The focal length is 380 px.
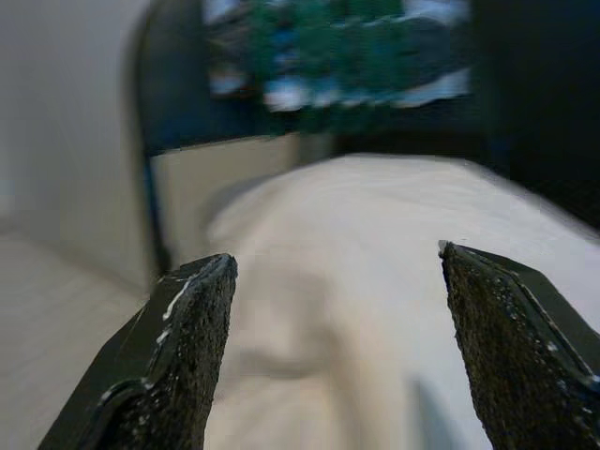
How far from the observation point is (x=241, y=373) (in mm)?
177

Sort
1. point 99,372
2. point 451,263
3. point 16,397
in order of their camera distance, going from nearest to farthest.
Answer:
1. point 99,372
2. point 451,263
3. point 16,397

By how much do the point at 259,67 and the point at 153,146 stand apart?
11.6cm

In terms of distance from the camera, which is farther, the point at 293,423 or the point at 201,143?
the point at 201,143

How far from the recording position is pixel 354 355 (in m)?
0.144

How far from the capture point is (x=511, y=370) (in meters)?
0.072

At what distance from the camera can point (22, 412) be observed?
782mm

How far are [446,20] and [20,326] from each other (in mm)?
1058

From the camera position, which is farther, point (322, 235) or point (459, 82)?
point (459, 82)

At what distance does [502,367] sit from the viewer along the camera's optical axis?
0.075m

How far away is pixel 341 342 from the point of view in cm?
15.2

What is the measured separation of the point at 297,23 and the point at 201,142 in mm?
135

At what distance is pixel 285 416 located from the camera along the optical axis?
0.475 ft

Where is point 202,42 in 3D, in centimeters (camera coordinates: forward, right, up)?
(33.3, -9.0, 16.1)

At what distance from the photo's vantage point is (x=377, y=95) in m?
0.373

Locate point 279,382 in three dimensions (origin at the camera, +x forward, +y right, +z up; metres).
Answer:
(0.159, -0.010, -0.066)

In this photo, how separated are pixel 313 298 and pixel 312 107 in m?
0.230

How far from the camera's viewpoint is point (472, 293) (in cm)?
8.7

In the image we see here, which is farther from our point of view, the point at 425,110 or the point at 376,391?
the point at 425,110

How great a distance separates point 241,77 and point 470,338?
309 millimetres

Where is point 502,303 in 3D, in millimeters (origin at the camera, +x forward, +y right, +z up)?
(74, 39, -15)

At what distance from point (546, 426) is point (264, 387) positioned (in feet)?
0.395

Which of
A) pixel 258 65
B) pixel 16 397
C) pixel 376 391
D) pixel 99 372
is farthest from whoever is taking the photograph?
pixel 16 397
